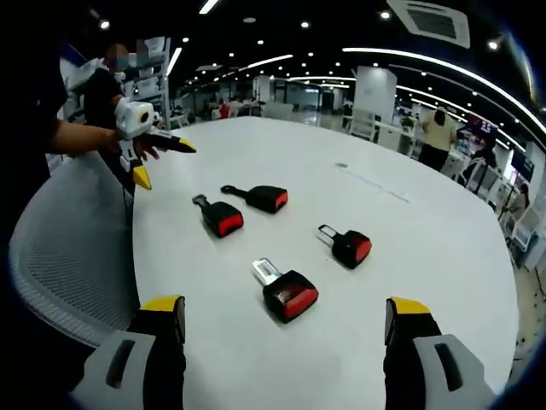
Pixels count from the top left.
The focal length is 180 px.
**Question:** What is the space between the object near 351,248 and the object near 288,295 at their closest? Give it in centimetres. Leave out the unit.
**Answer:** 7.3

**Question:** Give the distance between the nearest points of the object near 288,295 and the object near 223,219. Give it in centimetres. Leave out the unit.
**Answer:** 6.8

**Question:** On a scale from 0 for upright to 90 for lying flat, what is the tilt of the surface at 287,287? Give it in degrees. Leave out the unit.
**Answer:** 86

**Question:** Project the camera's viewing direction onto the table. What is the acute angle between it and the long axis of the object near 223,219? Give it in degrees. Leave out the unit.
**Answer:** 49

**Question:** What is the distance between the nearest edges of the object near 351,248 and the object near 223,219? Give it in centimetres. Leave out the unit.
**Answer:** 12.2

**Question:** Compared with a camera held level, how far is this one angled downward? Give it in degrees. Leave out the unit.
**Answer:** 34

